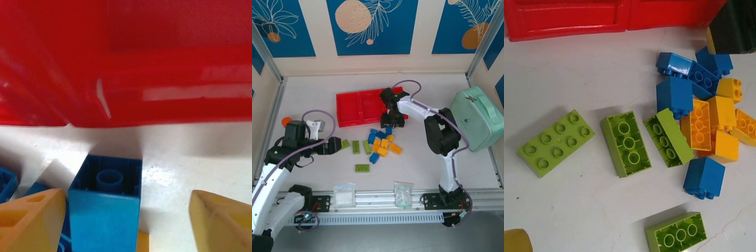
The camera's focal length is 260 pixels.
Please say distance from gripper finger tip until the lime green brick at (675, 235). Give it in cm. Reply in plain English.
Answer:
approx 19 centimetres
